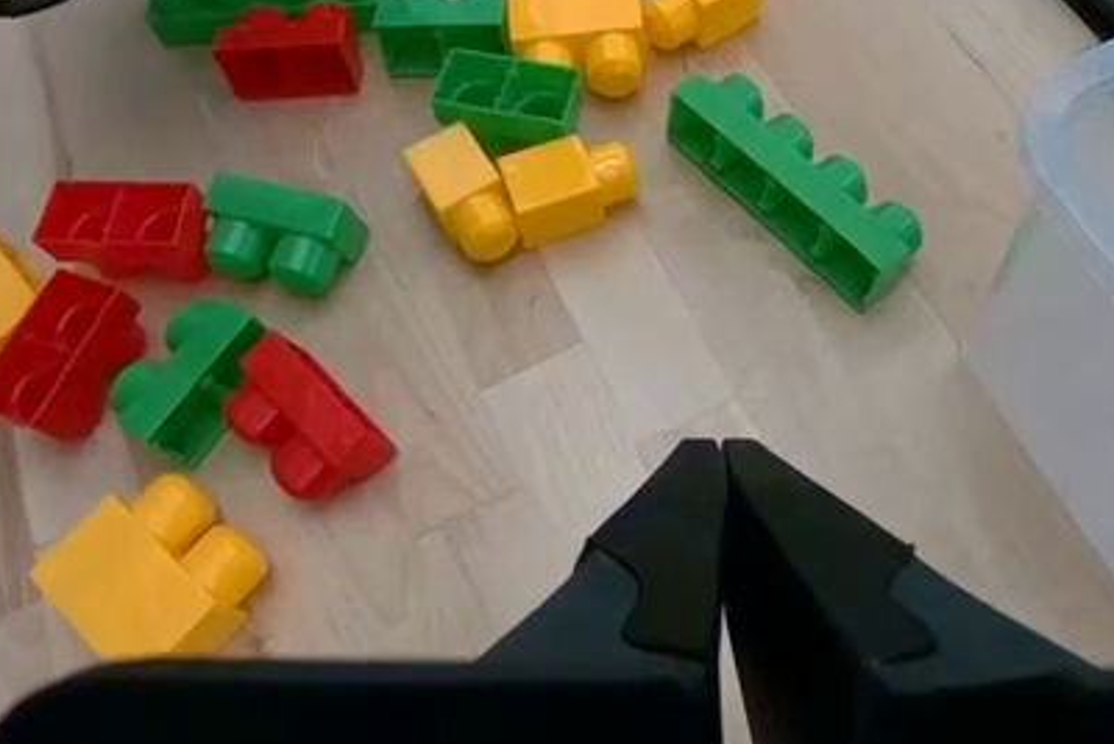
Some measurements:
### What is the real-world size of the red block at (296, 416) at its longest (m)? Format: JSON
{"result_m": 0.066}

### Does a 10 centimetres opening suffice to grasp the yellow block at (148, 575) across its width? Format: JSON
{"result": true}

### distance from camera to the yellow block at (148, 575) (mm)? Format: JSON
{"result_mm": 320}

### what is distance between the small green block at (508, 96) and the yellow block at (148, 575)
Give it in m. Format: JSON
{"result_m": 0.240}

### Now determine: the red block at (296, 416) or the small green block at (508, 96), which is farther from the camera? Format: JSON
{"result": "small green block"}

